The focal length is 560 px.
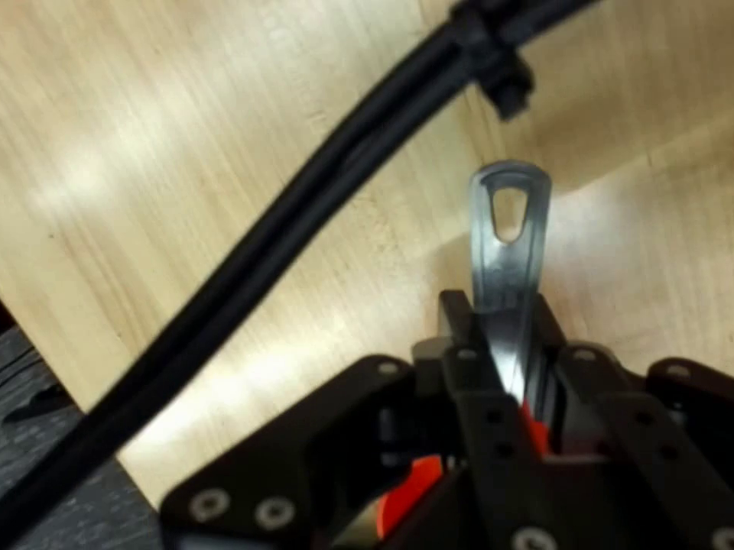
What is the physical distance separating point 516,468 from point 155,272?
0.209 meters

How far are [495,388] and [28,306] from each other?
0.251m

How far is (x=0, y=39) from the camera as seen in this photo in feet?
0.726

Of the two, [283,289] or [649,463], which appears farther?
[283,289]

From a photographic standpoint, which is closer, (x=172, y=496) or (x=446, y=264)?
(x=172, y=496)

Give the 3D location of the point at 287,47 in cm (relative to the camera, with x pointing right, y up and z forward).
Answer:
(-2.8, 8.0, 19.9)

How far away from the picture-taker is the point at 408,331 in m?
0.239

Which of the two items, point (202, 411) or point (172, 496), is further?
point (202, 411)

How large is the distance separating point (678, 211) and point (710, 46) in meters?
0.054

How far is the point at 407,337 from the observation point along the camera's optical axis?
241mm

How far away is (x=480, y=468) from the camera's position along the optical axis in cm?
8.4

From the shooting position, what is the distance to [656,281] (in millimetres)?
206

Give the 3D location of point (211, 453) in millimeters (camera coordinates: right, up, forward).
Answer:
(-81, -94, 299)

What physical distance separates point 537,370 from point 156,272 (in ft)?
0.588

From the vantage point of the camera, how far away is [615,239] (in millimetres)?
203

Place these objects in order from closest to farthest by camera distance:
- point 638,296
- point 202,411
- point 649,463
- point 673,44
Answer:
point 649,463 < point 673,44 < point 638,296 < point 202,411

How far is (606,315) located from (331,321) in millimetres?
114

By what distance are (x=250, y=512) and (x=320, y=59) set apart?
16.0 centimetres

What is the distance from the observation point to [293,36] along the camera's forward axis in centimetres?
19.7

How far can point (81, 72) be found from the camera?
22.0 centimetres

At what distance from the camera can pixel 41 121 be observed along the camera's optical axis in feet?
0.764

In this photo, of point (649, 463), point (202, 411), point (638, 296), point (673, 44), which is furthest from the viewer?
point (202, 411)

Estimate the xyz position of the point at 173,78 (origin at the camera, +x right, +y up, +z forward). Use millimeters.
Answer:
(-72, 73, 213)
